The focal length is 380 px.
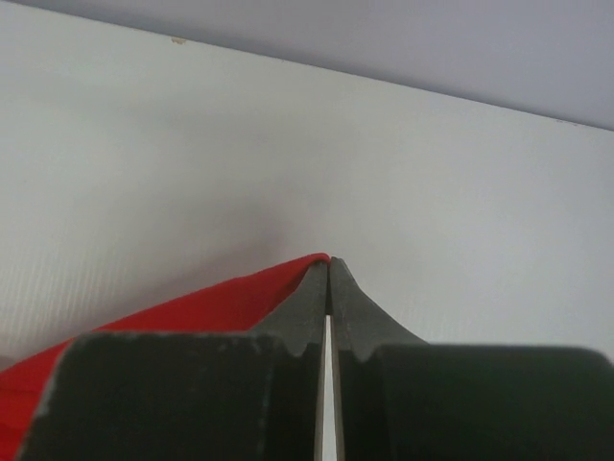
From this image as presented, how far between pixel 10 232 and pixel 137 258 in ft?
0.260

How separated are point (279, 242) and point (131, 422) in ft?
0.748

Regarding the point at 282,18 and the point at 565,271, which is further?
the point at 565,271

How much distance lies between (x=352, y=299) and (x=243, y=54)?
230 millimetres

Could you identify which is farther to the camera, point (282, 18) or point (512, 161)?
point (512, 161)

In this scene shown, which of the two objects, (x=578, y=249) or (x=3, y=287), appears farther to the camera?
(x=578, y=249)

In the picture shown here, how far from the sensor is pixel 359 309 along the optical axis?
99mm

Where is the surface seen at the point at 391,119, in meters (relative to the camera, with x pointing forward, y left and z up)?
(0.285, -0.064, 0.089)

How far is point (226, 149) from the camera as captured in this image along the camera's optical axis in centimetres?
26.2

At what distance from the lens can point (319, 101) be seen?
0.909 ft

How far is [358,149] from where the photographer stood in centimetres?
27.9

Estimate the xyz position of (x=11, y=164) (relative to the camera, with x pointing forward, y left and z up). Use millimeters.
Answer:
(238, 191, 46)

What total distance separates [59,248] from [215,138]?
0.406 ft

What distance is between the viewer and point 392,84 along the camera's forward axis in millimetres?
287

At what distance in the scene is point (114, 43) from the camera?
25.6cm

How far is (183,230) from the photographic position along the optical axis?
253 mm

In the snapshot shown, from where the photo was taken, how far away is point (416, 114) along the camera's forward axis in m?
0.289
